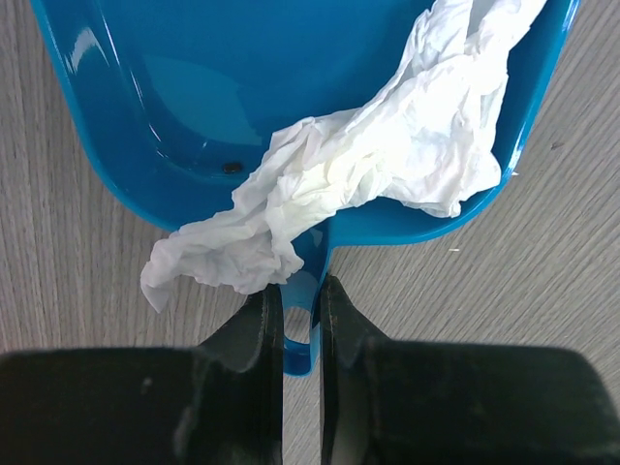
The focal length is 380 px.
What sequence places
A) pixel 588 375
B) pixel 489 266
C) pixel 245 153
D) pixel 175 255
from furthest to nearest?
pixel 489 266
pixel 245 153
pixel 175 255
pixel 588 375

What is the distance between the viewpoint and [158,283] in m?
0.10

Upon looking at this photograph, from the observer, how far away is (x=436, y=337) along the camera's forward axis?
17.4 cm

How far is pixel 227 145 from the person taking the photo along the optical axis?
0.12 metres

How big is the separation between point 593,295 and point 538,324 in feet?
0.08

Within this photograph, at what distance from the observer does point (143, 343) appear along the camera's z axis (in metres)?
0.18

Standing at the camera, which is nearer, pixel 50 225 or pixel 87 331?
pixel 50 225

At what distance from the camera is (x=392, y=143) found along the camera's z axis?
94 mm

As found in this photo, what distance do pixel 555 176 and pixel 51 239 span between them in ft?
0.60

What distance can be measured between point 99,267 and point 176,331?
0.145ft

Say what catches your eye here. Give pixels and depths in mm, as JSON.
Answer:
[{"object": "dustpan", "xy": [174, 116], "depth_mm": 119}]

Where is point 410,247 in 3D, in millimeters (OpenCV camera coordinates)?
(38, 5, 145)

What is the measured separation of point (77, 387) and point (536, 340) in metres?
0.19

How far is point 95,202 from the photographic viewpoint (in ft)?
0.44

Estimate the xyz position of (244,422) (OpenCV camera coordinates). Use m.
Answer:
(-0.010, 0.028, 0.056)

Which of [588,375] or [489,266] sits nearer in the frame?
[588,375]

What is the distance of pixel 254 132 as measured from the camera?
0.396 feet

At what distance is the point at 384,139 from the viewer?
9.3 cm
